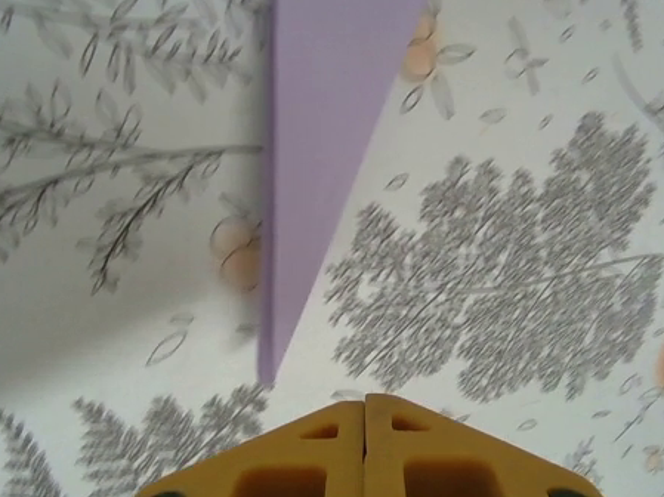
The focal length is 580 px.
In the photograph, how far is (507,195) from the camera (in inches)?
6.13

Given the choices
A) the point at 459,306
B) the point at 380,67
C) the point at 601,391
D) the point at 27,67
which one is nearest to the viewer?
the point at 27,67

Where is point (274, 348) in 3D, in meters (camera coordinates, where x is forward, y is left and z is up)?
(0.133, 0.013, -0.022)

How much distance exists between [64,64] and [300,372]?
0.266 feet

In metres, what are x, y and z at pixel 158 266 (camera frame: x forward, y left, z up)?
(0.116, 0.034, -0.004)

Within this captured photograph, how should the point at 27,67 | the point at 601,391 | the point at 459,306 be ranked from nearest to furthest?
the point at 27,67 → the point at 459,306 → the point at 601,391

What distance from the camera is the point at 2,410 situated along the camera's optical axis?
0.109m

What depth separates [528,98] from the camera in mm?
151

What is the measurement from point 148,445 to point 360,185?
7.1 centimetres

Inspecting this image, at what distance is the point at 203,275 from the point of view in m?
0.121

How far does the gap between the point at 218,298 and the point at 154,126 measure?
0.123ft

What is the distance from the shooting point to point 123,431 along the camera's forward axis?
121mm

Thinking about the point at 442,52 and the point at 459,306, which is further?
the point at 459,306

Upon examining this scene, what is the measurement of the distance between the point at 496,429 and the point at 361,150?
0.098 metres

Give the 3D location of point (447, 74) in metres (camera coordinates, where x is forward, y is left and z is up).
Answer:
(0.137, -0.028, 0.042)

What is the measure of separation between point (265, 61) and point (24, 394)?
0.254 ft

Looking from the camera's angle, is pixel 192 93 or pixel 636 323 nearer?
pixel 192 93

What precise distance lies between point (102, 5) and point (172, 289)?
5.4 cm

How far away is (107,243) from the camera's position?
110 mm

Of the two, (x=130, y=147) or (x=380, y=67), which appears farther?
(x=380, y=67)

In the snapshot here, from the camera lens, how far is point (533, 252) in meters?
0.166

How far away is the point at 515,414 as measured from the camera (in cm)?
17.8

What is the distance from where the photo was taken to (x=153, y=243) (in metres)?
0.114
